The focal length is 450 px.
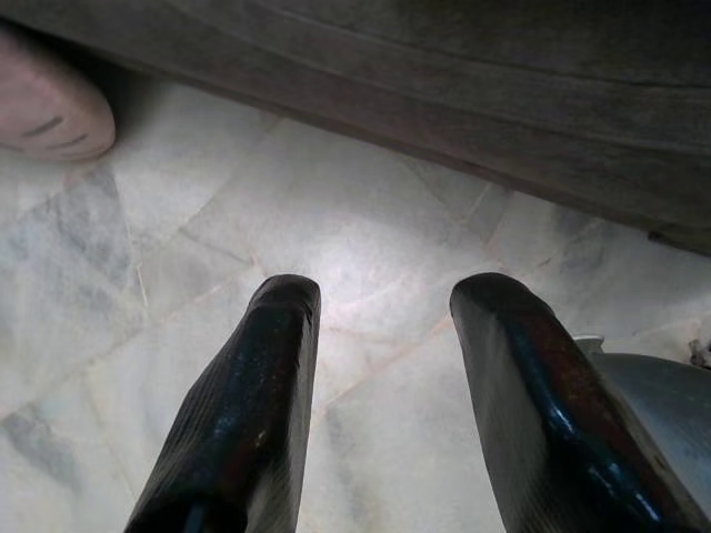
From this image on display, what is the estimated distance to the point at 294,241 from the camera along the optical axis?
2.217ft

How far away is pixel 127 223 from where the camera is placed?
2.474ft

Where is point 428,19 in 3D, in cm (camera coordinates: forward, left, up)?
(25.3, -3.9, 14.0)

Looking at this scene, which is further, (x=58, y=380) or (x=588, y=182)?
(x=58, y=380)

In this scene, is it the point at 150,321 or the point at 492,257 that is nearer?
the point at 492,257

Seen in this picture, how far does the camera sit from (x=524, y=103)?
0.876 ft

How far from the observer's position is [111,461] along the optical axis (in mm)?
722

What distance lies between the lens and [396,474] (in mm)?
608

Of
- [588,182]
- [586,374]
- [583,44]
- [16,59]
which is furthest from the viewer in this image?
[16,59]

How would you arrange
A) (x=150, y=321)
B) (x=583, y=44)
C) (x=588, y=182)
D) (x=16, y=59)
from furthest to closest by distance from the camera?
(x=150, y=321) → (x=16, y=59) → (x=588, y=182) → (x=583, y=44)

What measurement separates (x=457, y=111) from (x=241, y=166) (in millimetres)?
488

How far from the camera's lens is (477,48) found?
25.2 cm

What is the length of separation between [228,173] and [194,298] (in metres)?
0.204

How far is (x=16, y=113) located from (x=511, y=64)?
2.095ft

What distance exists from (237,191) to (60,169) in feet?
1.184

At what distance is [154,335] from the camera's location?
2.363ft

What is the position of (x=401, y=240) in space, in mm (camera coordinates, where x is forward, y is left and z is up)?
(638, -61, 36)

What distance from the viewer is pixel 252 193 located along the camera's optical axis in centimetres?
70.2

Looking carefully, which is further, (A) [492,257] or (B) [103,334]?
(B) [103,334]

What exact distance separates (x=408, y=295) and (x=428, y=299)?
2.8 cm

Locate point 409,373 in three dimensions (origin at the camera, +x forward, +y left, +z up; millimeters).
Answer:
(616, -69, -148)

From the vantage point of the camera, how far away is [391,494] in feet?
1.994

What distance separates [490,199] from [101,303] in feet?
2.119
